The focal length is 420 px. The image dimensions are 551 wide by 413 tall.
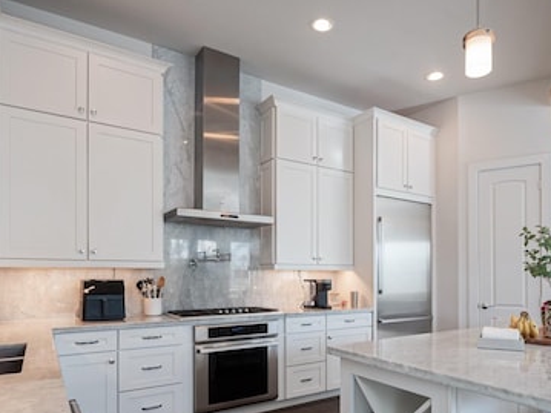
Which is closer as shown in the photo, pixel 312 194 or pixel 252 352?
pixel 252 352

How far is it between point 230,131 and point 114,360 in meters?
2.09

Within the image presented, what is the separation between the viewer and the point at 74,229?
122 inches

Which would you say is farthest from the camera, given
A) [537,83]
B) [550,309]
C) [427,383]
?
[537,83]

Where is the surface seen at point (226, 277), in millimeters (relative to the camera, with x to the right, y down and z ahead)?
(-441, 677, 4003)

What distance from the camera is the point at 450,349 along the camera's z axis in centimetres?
174

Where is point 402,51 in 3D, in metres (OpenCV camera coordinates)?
(1.12, -1.33, 3.65)

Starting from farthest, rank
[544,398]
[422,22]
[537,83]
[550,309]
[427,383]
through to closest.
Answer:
1. [537,83]
2. [422,22]
3. [550,309]
4. [427,383]
5. [544,398]

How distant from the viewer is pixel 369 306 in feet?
13.6

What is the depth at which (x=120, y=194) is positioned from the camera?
10.9 feet

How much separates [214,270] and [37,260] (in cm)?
143

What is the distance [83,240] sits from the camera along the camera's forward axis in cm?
314

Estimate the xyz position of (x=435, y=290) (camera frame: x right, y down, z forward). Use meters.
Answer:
(1.81, 0.95, 4.52)

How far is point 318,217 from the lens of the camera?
424 centimetres

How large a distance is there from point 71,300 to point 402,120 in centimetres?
353

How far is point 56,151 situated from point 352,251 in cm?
279

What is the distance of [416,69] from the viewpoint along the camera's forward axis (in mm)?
3972

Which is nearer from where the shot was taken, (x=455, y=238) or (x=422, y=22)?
(x=422, y=22)

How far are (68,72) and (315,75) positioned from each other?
2.15 m

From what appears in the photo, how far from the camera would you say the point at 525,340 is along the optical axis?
6.19ft

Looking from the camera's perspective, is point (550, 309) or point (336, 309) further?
point (336, 309)

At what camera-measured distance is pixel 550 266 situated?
6.29 ft

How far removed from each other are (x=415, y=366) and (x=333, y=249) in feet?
9.36
